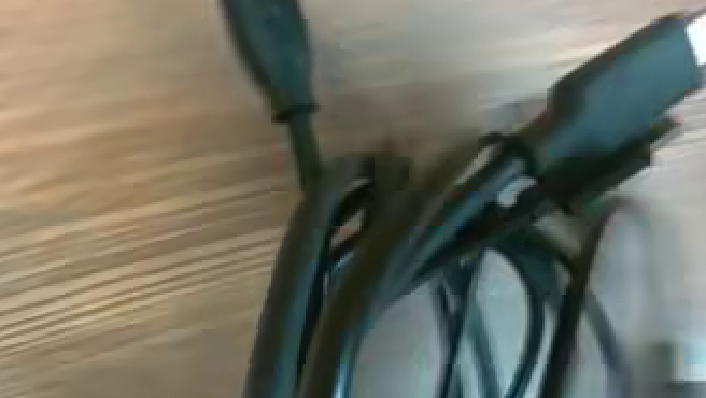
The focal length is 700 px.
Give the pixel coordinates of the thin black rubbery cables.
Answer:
(283, 366)

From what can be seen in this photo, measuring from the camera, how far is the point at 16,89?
121mm

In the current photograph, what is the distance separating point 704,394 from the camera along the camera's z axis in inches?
8.89

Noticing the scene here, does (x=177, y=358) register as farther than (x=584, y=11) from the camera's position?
No

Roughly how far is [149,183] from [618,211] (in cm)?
13.1

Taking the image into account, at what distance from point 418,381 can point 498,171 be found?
81 mm

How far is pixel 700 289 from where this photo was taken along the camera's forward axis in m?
0.221

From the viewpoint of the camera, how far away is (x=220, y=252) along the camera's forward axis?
14.2cm

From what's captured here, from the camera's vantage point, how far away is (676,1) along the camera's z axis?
20.8cm

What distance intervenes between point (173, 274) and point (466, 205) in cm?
6.4

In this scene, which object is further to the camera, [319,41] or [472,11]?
[472,11]

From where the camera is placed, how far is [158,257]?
0.444 ft

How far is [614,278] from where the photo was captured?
20.2 cm

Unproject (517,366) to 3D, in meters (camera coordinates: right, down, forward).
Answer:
(0.043, 0.044, 0.186)

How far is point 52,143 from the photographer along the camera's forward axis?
0.125 meters

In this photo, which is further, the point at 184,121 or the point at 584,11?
the point at 584,11

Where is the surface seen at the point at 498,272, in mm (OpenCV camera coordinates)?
(36, 19, 182)

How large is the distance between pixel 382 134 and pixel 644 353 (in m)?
0.110
